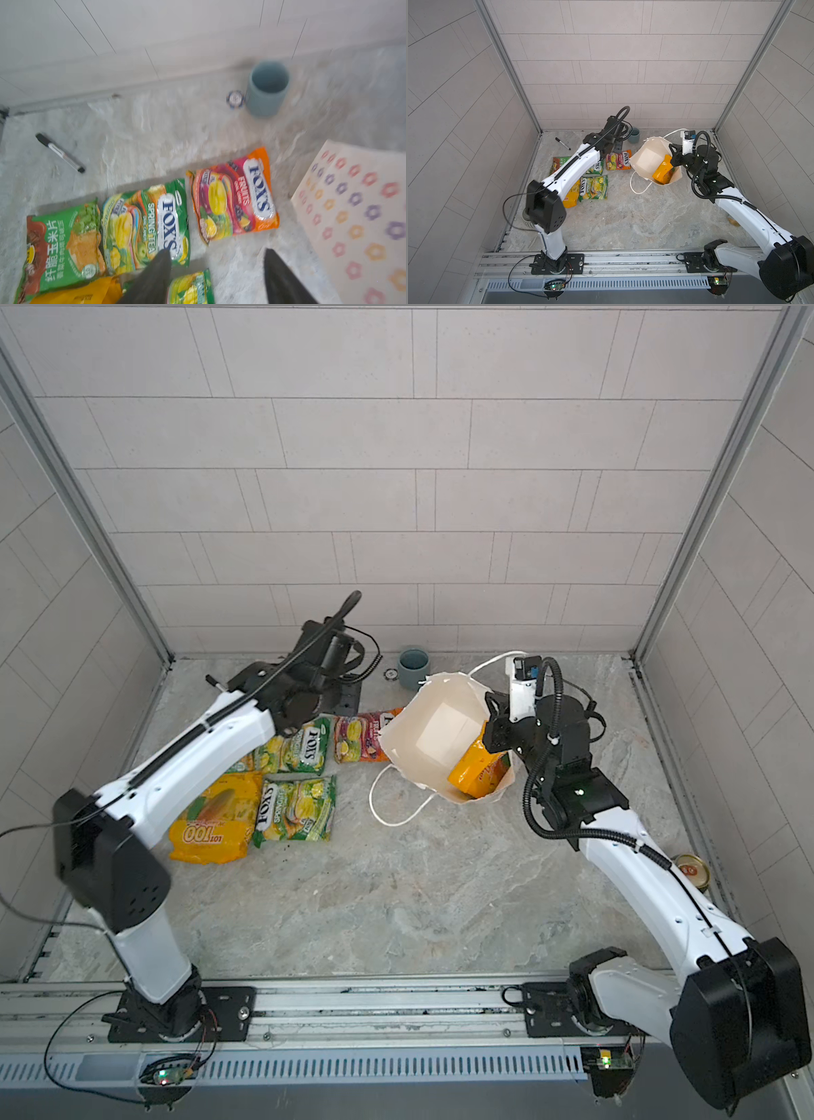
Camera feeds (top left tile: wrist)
Seen from the camera, the green corn-crisp packet near <63, 239> lies at a depth of 30.2 cm.
Relative to my fingers, the green corn-crisp packet near <63, 239> is on my left.
